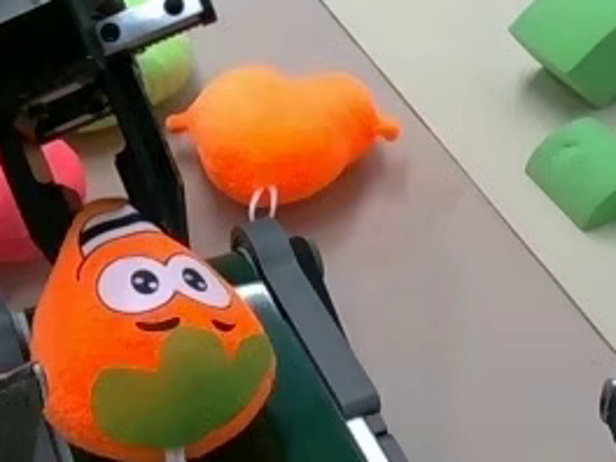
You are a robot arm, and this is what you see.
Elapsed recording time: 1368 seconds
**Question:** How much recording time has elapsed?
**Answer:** 1368 seconds

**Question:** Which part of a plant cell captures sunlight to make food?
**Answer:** The chloroplast

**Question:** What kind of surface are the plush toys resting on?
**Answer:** A plain greyish-beige surface

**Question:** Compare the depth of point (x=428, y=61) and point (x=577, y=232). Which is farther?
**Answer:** point (x=428, y=61)

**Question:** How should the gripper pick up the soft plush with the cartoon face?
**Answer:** Squeeze it gently around its soft body and lift it slowly.

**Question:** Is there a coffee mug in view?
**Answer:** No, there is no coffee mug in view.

